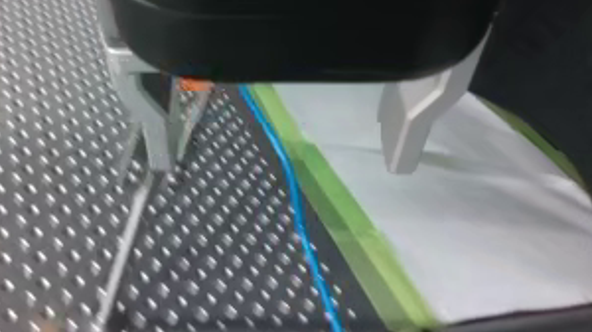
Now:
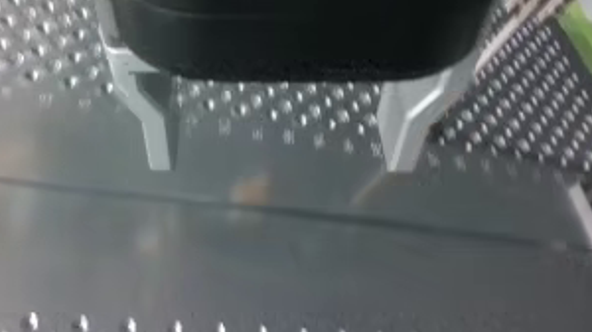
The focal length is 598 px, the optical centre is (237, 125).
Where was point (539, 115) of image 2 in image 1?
[248, 265]
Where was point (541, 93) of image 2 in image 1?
[252, 238]
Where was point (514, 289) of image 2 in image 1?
out of view
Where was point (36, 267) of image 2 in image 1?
out of view
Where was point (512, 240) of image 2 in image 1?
out of view
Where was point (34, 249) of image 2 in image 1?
out of view
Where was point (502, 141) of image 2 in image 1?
[201, 309]
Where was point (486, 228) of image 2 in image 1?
out of view
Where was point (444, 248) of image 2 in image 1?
out of view
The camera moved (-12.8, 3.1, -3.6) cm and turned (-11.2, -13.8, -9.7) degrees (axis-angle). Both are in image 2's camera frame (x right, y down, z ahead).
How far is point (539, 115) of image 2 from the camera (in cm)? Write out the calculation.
In image 1: (248, 265)
Lens distortion: small
Without the rotation = (248, 265) rotated by (11.2, 13.8, 9.7) degrees = (379, 160)
Shift in x = 379 − 539 = -160 px
Pixels from centre = 379 − 237 = 142 px
Depth = (focal length × move right − pixels from centre × move ahead) / shift = (598 × (-12.8) − 142 × (-3.6)) / (-160) = (-7654.4 − (-511.2)) / (-160) = -7143.2 / (-160) = 44.6 cm
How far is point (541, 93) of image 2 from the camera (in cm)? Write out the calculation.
In image 1: (252, 238)
Lens distortion: small
Without the rotation = (252, 238) rotated by (11.2, 13.8, 9.7) degrees = (388, 135)
Shift in x = 388 − 541 = -153 px
Pixels from centre = 388 − 237 = 151 px
Depth = (focal length × move right − pixels from centre × move ahead) / shift = (598 × (-12.8) − 151 × (-3.6)) / (-153) = (-7654.4 − (-543.6)) / (-153) = -7110.8 / (-153) = 46.5 cm
